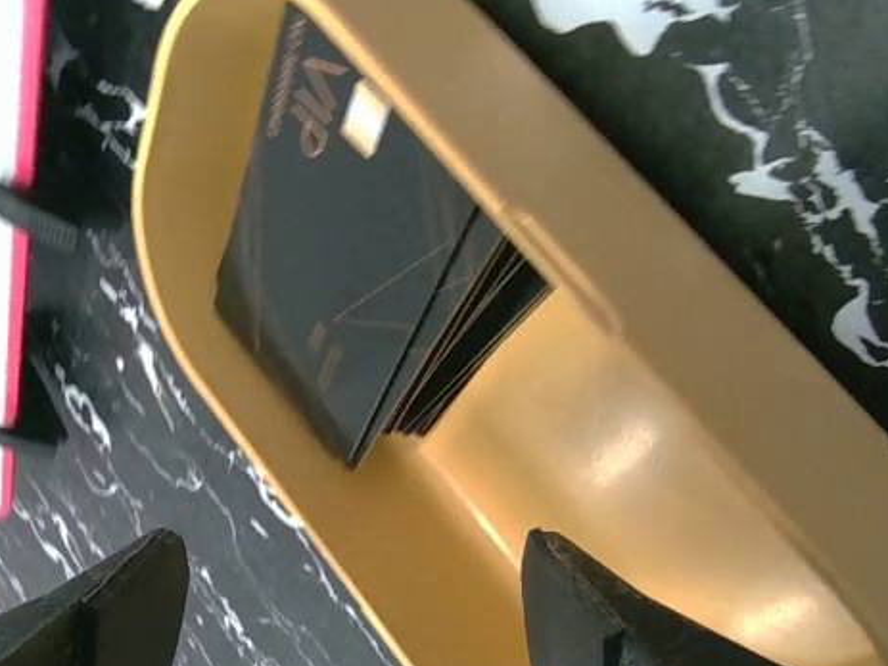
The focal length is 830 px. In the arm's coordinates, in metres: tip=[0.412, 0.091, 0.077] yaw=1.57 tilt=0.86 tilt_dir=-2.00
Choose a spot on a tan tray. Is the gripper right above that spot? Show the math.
Tan tray: pixel (653, 432)
Going straight down, the gripper lands at: (549, 433)
Gap right in the picture ≈ 0.024 m
Gap up in the picture ≈ 0.009 m
Picture right, in the arm's axes = (cos(yaw), sin(yaw)) = (cos(1.57), sin(1.57)) = (0.001, 1.000)
Picture up, in the arm's axes = (-sin(yaw), cos(yaw)) = (-1.000, 0.001)
Move = gap right · picture right + gap up · picture up = 0.024 · (0.001, 1.000) + 0.009 · (-1.000, 0.001) = (-0.009, 0.024) m
Goal = tip + move = (0.412, 0.091) + (-0.009, 0.024) = (0.403, 0.115) m
Distance to move = √((-0.009)² + 0.024²) = 0.026 m
Lined up (within 0.02 m)? 0.026 ≥ 0.02, so no
